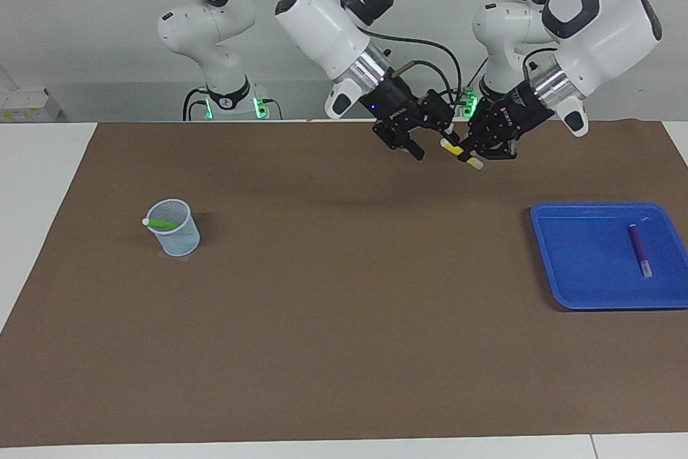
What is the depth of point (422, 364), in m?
0.862
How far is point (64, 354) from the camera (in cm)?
85.8
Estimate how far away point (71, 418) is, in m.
0.795
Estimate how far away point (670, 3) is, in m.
1.685
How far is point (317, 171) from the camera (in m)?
1.137
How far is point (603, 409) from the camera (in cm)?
81.6
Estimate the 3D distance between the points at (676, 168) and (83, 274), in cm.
145.9
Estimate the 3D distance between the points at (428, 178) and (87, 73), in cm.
154.7
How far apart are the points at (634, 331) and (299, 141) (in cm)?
89.6
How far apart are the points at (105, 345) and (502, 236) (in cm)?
86.6
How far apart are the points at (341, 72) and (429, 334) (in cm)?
53.8
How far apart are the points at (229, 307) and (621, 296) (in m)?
0.826
